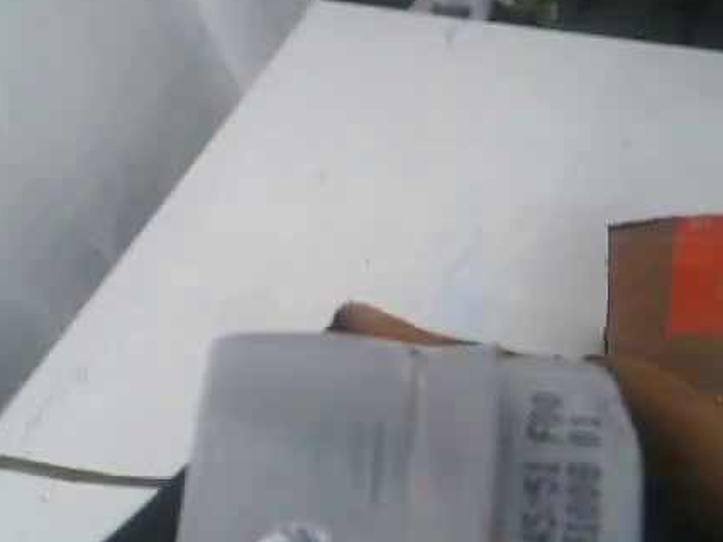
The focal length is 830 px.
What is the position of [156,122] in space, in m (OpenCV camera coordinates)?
(-0.197, -0.143, 0.818)

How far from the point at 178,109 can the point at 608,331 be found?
53.7 cm

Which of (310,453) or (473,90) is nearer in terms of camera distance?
(310,453)

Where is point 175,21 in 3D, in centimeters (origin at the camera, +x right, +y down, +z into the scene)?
(-17.5, -23.6, 80.1)

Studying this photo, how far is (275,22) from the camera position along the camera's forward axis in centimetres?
94.7

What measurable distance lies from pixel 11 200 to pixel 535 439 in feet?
2.272

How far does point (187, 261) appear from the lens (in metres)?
0.670

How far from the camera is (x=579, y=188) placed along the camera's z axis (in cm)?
63.4

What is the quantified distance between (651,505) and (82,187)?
73.1 centimetres

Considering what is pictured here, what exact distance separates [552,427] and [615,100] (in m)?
0.655

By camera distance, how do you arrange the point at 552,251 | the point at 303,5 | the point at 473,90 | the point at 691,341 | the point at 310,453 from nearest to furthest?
the point at 310,453
the point at 691,341
the point at 552,251
the point at 473,90
the point at 303,5

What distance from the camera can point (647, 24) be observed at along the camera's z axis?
181.7cm

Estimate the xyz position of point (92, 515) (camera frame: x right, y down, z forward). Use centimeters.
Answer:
(-17.4, 15.8, 55.1)

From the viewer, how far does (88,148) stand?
0.754 metres

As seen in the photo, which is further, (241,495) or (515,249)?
(515,249)

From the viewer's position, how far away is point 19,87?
672 millimetres

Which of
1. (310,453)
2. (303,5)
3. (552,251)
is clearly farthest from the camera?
(303,5)

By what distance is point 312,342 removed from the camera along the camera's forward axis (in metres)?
0.085

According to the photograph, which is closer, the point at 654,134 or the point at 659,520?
the point at 659,520

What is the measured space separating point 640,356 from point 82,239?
1.718ft

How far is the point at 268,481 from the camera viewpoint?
0.254 ft

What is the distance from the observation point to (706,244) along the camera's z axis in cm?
38.6

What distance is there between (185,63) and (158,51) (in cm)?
4.1
